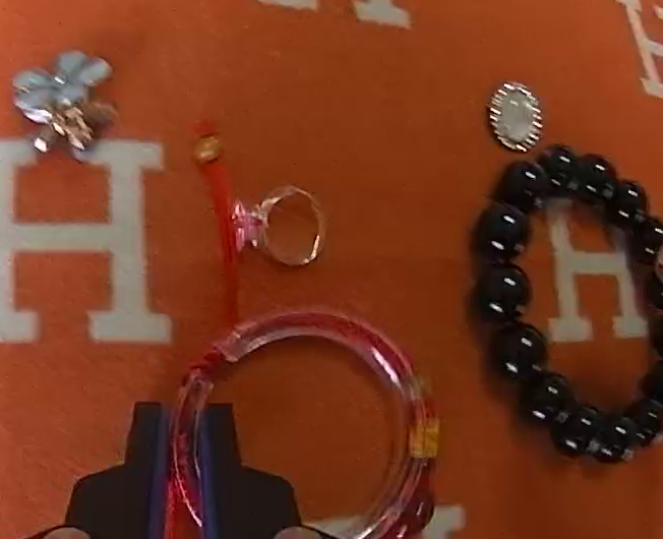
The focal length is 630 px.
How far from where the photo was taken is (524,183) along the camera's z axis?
162mm

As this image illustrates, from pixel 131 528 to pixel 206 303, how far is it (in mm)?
62

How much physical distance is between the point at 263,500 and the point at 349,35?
0.121m

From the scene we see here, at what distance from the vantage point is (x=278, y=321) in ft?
0.453

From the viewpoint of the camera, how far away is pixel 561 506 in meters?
0.163

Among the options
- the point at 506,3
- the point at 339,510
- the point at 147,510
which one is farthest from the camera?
the point at 506,3

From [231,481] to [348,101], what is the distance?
0.101 meters

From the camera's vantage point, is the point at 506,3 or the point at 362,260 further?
the point at 506,3

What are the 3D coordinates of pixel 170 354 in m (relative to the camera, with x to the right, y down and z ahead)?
(-0.034, 0.018, 0.130)

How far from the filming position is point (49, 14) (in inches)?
5.16

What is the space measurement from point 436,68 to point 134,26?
0.273 feet

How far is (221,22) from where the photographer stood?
148 mm

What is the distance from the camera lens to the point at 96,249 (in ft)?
0.417

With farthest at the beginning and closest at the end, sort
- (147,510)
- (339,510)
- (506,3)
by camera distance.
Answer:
(506,3) > (339,510) > (147,510)

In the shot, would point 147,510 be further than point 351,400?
No

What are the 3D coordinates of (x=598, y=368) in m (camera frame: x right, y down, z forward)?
(0.081, 0.029, 0.175)

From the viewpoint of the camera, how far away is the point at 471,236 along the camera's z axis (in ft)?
0.537

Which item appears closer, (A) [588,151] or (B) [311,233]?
(B) [311,233]

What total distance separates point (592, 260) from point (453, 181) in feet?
0.178

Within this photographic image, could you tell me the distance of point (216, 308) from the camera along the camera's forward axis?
0.443 feet

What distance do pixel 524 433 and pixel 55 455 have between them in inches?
4.64

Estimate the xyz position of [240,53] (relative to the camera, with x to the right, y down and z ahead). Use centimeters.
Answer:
(-2.1, -5.3, 14.8)

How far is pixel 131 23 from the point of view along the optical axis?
139 mm
